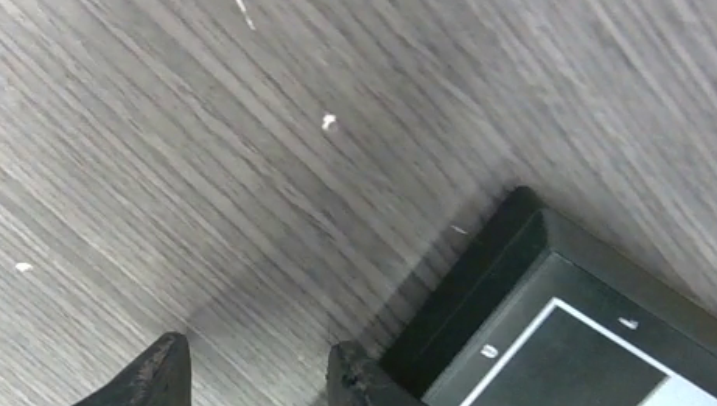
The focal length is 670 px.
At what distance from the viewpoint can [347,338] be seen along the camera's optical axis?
0.153m

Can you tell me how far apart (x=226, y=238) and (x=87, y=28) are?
0.163ft

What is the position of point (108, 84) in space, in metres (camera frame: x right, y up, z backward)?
(-0.049, 0.023, -0.129)

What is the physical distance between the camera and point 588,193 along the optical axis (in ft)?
0.488

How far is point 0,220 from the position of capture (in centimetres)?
13.4

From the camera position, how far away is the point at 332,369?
134 millimetres

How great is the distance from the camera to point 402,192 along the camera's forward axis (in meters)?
0.144

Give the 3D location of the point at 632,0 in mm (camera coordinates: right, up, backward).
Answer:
(50, 37, -138)

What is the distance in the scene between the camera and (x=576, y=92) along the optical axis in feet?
0.465

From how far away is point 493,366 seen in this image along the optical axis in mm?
140

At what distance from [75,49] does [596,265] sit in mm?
109

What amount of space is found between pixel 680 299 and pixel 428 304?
50 mm

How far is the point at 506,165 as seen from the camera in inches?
5.69

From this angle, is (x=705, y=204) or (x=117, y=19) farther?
(x=705, y=204)

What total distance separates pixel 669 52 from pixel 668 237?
0.128 feet

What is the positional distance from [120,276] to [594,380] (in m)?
0.103

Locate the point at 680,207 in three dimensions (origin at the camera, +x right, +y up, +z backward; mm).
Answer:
(67, -2, -152)

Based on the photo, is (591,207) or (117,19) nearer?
(117,19)

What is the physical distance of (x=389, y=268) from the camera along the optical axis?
14.9 cm
